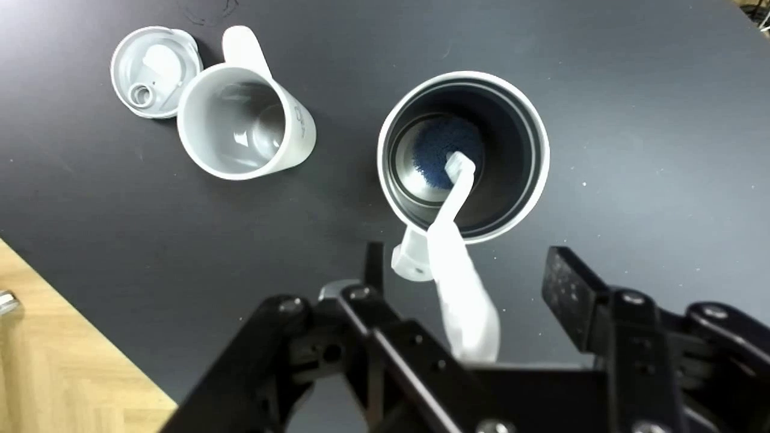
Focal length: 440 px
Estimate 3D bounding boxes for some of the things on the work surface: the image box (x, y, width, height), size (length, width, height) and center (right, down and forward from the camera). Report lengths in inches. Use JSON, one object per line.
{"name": "small white cup", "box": [177, 26, 139, 154], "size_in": [4.4, 3.3, 4.9], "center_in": [-4.0, -3.5, 15.2]}

